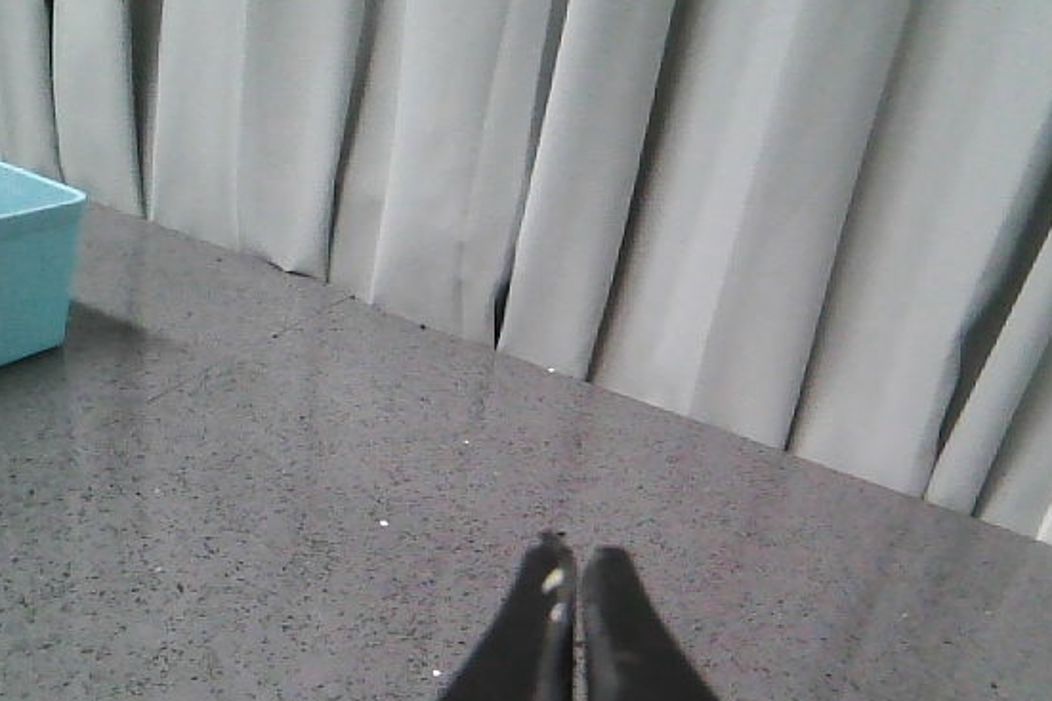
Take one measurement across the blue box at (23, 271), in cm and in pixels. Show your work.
True span: about 11.6 cm
Edge pixels: (23, 170), (23, 356)
Span in pixels = 356 - 170 = 186 px
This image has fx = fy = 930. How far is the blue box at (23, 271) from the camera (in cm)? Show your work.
Distance = focal length * true span / span in pixels = 930 * 11.6 / 186 = 58.0 cm
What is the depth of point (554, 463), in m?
0.627
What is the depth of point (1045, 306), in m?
0.623
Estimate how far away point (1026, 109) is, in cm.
59.6
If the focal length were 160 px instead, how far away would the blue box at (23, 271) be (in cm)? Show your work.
Distance = focal length * true span / span in pixels = 160 * 11.6 / 186 = 10.0 cm
